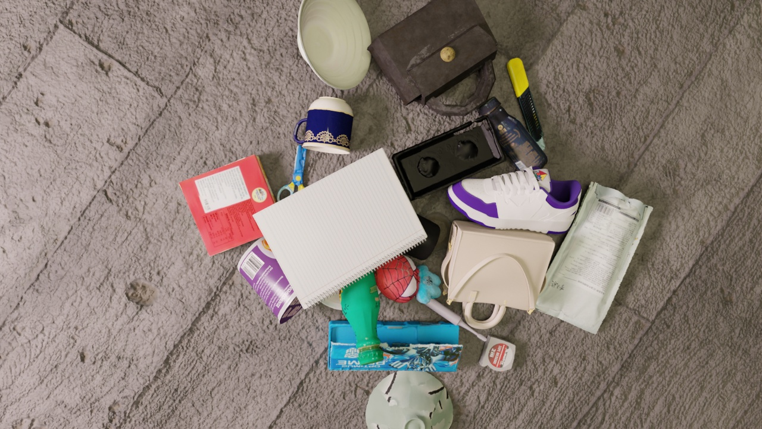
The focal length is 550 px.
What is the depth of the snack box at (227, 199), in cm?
98.4
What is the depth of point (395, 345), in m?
0.958
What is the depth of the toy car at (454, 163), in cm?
99.7
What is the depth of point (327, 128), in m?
0.931
